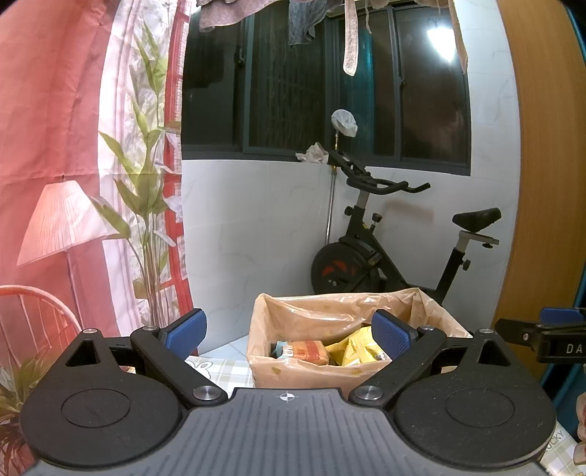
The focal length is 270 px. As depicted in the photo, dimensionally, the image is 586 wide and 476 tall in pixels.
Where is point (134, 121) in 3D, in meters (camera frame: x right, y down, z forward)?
(-0.363, -0.299, 0.525)

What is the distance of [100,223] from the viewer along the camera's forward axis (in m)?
0.460

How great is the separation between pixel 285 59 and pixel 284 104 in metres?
0.357

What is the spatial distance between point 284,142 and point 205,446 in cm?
173.1

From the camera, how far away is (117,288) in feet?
1.719

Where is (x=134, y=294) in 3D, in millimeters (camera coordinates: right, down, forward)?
(-377, 116, 591)

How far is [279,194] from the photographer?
151.2 centimetres

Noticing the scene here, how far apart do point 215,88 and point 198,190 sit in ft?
2.036

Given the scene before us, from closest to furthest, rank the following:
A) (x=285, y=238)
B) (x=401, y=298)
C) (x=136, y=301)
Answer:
(x=401, y=298) < (x=136, y=301) < (x=285, y=238)

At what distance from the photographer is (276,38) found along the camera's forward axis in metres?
1.446

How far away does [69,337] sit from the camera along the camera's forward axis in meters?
0.360

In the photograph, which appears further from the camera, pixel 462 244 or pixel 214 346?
pixel 214 346

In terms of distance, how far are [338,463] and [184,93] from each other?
1486mm

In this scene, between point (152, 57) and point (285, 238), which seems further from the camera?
point (285, 238)

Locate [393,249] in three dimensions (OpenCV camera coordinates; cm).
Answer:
(63.3, 1.2, 156.2)

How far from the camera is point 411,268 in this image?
1.486m

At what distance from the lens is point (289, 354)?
1.300 feet

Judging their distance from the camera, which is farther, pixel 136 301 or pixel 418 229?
pixel 418 229

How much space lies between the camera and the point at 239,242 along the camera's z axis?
1367 millimetres

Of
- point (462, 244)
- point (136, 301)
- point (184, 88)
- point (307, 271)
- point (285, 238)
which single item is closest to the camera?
point (136, 301)

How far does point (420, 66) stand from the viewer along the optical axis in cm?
129.6

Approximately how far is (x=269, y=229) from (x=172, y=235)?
761 millimetres

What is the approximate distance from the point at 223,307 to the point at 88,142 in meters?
1.100
